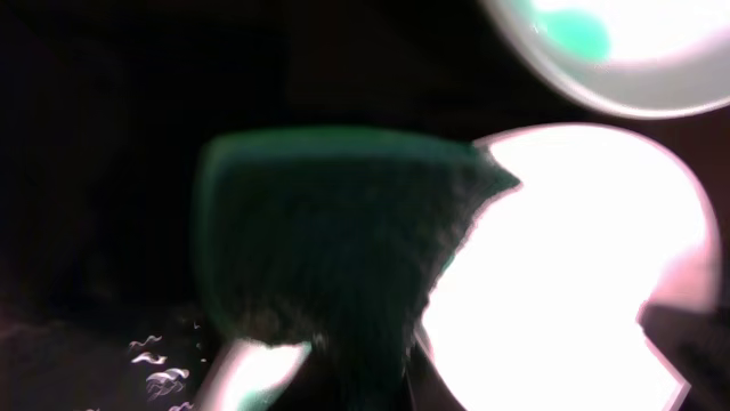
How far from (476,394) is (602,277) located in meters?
0.067

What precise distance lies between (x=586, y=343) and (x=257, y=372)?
13.1cm

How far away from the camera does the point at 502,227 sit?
0.121m

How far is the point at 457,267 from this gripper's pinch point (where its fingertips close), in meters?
0.042

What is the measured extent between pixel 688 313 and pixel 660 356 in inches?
0.90

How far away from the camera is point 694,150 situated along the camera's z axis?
0.468 ft

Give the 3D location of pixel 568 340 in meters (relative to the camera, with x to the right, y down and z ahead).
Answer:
(0.081, 0.054, 0.148)

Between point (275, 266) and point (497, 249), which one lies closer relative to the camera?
point (275, 266)

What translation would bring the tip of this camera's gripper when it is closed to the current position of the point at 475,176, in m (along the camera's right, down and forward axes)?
(0.033, -0.043, 0.014)

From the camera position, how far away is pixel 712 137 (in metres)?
0.145

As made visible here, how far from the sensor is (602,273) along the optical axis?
143 millimetres

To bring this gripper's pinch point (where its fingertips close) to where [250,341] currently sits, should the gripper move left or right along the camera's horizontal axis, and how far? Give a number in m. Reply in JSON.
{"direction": "left", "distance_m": 0.031}

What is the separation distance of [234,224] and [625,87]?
12.7 cm

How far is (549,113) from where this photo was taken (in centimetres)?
11.4

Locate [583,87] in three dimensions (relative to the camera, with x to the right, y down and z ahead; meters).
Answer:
(0.066, -0.037, 0.113)

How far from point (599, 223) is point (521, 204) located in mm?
38

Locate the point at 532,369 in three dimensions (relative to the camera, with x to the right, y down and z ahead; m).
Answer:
(0.065, 0.065, 0.146)

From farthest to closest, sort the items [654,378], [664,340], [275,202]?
[654,378], [664,340], [275,202]

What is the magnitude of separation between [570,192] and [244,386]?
4.74 inches

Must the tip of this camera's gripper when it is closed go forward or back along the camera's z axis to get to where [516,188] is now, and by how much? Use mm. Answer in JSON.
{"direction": "forward", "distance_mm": 23}

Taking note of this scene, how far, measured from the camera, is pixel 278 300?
95mm

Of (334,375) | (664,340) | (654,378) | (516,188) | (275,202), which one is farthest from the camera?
(654,378)

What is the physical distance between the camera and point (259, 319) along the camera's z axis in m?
0.097

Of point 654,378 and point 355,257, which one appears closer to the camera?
point 355,257

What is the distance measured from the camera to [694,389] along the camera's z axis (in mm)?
138

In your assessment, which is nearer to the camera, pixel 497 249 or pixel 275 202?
pixel 275 202

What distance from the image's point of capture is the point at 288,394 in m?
0.058
